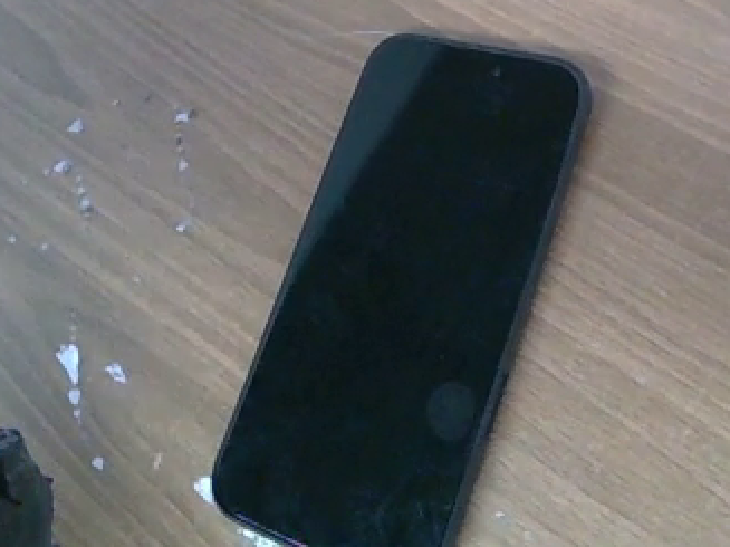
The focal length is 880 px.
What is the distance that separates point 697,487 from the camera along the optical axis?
0.206 m

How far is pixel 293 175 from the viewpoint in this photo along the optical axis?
0.900ft

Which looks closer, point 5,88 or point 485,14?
point 485,14

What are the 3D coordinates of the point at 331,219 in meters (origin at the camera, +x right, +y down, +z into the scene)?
(-0.009, -0.016, 0.255)

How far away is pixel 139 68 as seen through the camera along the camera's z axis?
1.023 feet

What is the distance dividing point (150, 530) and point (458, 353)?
0.104 meters

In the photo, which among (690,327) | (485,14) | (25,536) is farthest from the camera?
(485,14)

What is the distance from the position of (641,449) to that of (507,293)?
5.1cm

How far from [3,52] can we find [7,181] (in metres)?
0.057

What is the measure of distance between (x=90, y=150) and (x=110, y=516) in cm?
12.2

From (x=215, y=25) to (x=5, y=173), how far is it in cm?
9.3

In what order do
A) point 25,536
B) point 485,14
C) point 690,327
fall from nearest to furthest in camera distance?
1. point 25,536
2. point 690,327
3. point 485,14

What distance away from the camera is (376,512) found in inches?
9.03

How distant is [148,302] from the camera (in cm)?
28.4

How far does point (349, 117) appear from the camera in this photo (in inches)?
10.27

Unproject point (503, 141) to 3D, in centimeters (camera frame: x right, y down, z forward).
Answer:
(3.8, -3.7, 23.8)

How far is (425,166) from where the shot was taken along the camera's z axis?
0.809 feet

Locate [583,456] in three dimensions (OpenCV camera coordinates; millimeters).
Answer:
(54, 45, 218)

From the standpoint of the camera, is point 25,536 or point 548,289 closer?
point 25,536

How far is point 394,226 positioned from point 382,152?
2.3cm

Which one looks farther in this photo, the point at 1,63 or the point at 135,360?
the point at 1,63

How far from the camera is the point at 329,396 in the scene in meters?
0.242

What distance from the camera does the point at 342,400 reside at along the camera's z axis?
0.790 feet
